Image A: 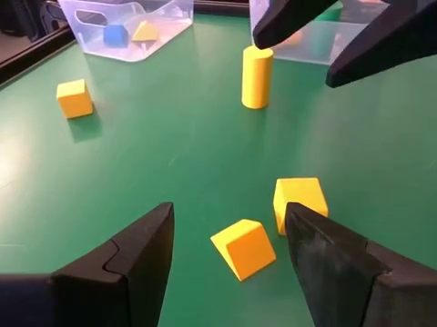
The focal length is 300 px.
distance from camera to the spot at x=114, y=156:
11.4 in
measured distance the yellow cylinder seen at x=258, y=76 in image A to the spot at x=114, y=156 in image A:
6.6 in
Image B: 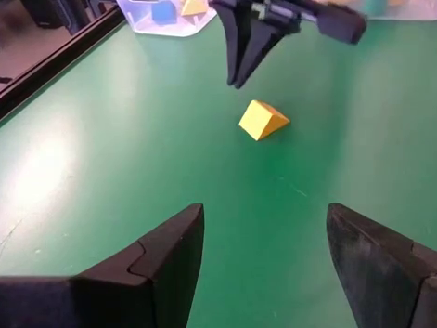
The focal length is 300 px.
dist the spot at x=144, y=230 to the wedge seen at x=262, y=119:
5.4 in
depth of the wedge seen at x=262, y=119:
10.5 in
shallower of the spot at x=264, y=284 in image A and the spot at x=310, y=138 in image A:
the spot at x=264, y=284 in image A
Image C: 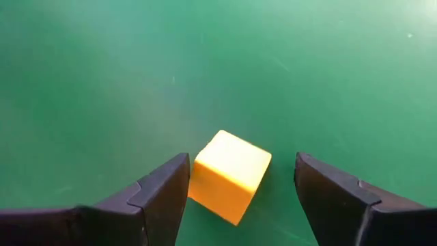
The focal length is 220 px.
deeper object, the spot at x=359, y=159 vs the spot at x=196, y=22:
the spot at x=196, y=22
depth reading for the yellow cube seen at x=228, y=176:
3.7 in
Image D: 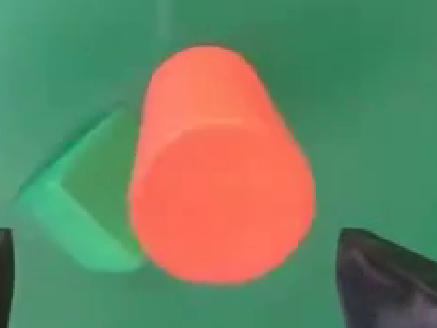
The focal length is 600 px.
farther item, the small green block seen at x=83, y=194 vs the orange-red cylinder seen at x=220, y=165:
the small green block
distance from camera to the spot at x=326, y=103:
6.4 in
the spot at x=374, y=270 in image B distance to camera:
2.9 in
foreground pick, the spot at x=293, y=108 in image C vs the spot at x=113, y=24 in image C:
the spot at x=293, y=108 in image C
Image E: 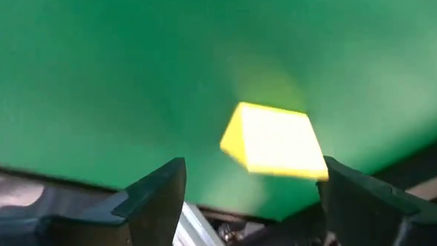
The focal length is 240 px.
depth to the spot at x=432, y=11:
3.0 in
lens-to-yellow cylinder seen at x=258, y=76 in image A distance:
12.2 in
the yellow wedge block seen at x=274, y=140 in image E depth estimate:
3.7 in
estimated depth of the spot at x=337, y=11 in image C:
5.3 in
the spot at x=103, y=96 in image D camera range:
6.3 in
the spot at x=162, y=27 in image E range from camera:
3.1 in
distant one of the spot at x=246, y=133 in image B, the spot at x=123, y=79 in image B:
the spot at x=123, y=79 in image B
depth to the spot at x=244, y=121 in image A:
12.6 in
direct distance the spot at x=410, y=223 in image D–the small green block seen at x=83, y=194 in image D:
3.6 in
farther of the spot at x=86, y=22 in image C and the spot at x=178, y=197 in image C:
the spot at x=86, y=22 in image C
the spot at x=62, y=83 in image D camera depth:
6.2 in
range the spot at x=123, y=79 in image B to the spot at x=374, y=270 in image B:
15.4 in
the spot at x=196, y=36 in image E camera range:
3.2 in
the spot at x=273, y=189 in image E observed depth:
6.6 in
